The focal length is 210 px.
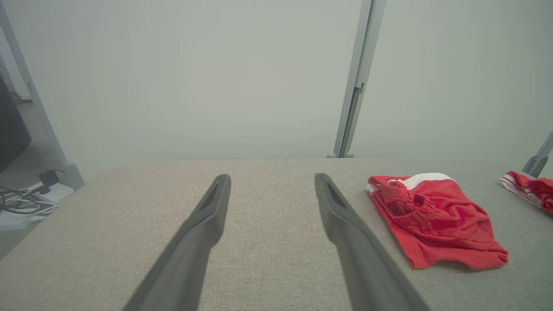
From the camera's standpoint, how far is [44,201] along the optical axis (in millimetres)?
868

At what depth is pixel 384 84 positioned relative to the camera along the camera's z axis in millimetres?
729

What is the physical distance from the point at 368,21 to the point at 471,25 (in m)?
0.359

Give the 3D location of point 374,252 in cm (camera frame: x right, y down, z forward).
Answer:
(3.0, 2.6, 6.3)

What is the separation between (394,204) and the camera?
1.013ft

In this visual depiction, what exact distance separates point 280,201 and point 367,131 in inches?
24.11

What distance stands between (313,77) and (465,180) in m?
0.494

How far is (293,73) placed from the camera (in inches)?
26.55

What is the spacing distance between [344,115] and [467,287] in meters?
0.628

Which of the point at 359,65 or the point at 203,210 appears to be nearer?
the point at 203,210

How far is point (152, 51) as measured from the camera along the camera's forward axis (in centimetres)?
59.0

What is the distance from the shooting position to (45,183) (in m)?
0.933

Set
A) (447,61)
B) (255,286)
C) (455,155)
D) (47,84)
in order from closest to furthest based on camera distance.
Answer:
(255,286)
(47,84)
(447,61)
(455,155)

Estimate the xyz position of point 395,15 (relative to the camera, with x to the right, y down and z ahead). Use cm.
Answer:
(36.5, -45.7, 62.4)

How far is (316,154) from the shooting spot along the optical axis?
2.707 feet

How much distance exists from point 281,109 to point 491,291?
64.5 cm

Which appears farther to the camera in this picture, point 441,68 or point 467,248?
point 441,68

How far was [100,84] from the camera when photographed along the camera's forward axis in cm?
60.9

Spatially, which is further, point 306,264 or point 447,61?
point 447,61

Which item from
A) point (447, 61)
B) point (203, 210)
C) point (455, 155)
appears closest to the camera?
point (203, 210)

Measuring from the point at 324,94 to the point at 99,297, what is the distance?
72.6 cm

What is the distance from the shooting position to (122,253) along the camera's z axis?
262 mm

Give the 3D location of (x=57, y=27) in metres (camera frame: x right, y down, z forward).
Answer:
(-0.579, -0.366, 0.523)
